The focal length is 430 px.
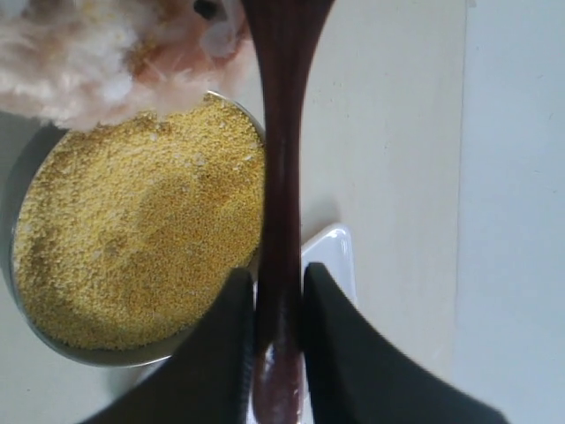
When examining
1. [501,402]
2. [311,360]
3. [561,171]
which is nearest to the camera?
[311,360]

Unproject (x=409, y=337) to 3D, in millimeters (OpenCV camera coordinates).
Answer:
(201, 226, 686)

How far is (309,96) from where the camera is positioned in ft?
1.208

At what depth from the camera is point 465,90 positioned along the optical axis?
55.8cm

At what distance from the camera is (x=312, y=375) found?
9.5 centimetres

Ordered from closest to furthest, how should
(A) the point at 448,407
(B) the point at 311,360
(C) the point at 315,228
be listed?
(A) the point at 448,407
(B) the point at 311,360
(C) the point at 315,228

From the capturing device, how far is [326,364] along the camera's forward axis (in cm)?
7.9

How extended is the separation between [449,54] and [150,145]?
1.368 feet

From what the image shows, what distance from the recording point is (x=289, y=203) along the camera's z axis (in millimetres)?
104

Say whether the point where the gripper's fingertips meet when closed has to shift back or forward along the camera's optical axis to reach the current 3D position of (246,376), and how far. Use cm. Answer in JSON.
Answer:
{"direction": "back", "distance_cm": 2.8}

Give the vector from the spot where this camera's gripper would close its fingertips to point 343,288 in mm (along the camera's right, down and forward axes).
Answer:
(73, 76, 376)

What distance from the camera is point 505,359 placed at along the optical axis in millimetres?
707

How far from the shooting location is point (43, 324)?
8.08 inches

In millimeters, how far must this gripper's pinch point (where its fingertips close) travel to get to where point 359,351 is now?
43

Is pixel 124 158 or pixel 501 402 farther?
pixel 501 402

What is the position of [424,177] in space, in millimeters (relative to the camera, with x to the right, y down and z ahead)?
(184, -20, 558)

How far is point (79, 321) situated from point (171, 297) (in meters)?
0.052

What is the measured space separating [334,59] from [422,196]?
26.9 centimetres

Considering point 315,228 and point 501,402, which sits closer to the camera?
point 315,228

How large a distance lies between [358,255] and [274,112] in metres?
0.425

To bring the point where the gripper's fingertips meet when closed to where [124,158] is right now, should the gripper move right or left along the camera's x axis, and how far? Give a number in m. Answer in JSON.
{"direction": "left", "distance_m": 0.073}

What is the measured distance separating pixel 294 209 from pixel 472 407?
2.16 inches

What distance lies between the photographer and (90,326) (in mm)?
221

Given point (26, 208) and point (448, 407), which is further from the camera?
point (26, 208)

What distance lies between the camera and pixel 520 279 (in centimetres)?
62.0

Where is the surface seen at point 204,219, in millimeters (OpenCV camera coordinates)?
(-45, 15, 259)

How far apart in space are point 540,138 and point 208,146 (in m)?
0.444
